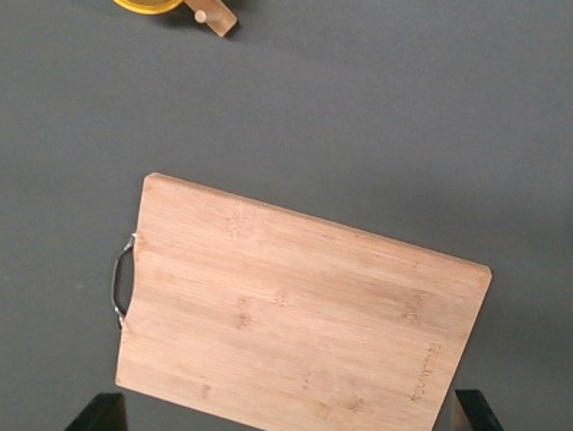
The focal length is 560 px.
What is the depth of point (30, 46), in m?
0.500
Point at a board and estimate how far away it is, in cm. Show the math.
Position in the image: (275, 319)
Opposite edges: (134, 279), (454, 371)
Size in the image = √((454 - 134)² + (371 - 279)²) = 333 px
True size ≈ 32.4 cm
Depth = focal length × true size / size in the image = 560 × 32.4 / 333 = 54.5 cm
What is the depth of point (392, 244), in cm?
50.8
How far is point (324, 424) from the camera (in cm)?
57.5
